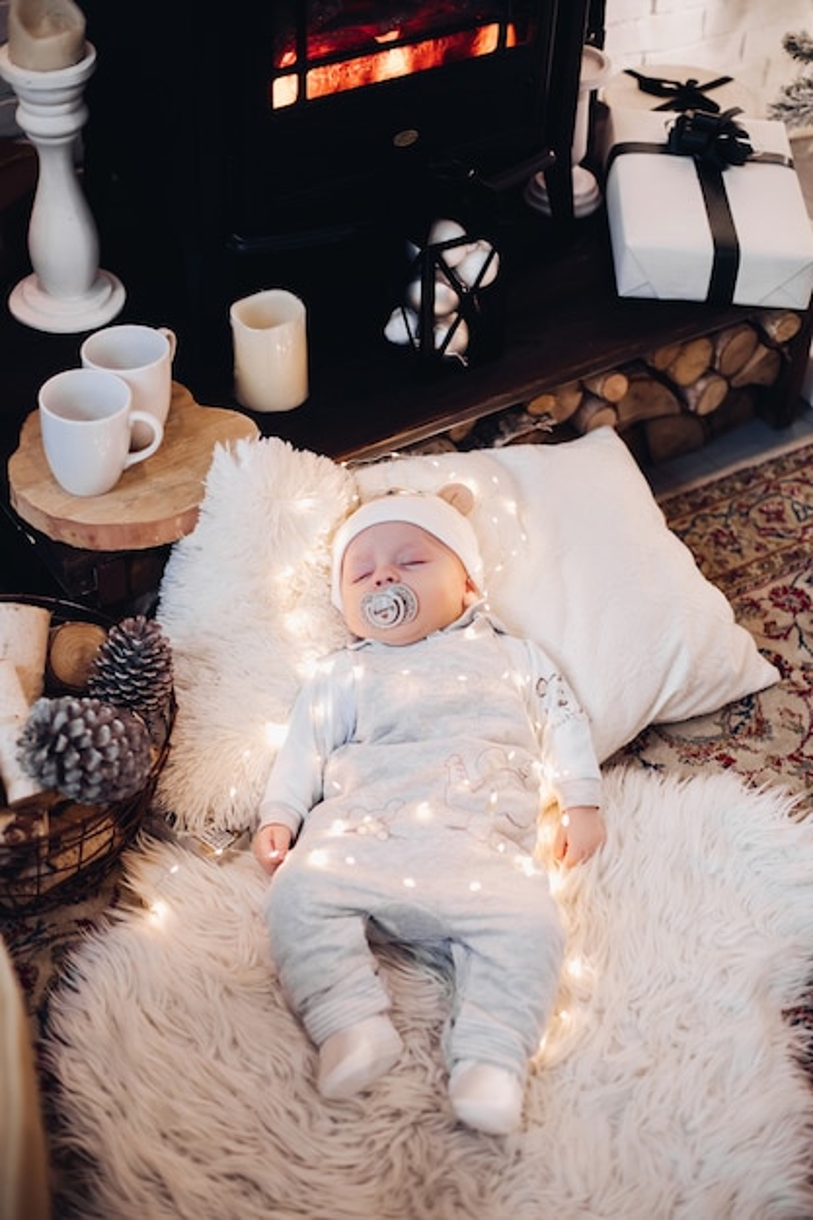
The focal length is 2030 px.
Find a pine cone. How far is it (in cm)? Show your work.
Location: (86, 749)
Opposite edges: (24, 731), (149, 768)
Span in pixels = √((149 − 24)² + (768 − 731)²) = 130 px
Physical span ≈ 11.9 cm
Depth = focal length × physical span / span in pixels = 2030 × 11.9 / 130 = 185.8 cm
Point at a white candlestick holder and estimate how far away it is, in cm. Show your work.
Location: (580, 143)
Opposite edges: (548, 215), (597, 47)
Span in pixels = √((597 − 548)² + (215 − 47)²) = 175 px
Physical span ≈ 21.4 cm
Depth = focal length × physical span / span in pixels = 2030 × 21.4 / 175 = 248.2 cm
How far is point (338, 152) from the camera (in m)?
2.180
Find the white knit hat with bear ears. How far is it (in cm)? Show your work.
Location: (414, 515)
Opposite edges: (336, 533), (470, 527)
Span in pixels = √((470 − 336)² + (533 − 527)²) = 134 px
Physical span ≈ 13.5 cm
Depth = focal length × physical span / span in pixels = 2030 × 13.5 / 134 = 204.5 cm
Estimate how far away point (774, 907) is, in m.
1.959
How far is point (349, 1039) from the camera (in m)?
1.792
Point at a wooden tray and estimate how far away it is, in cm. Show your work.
Location: (137, 492)
Opposite edges: (22, 517), (258, 433)
Span in pixels = √((258 − 22)² + (517 − 433)²) = 251 px
Physical span ≈ 25.4 cm
Depth = focal length × physical span / span in pixels = 2030 × 25.4 / 251 = 205.4 cm
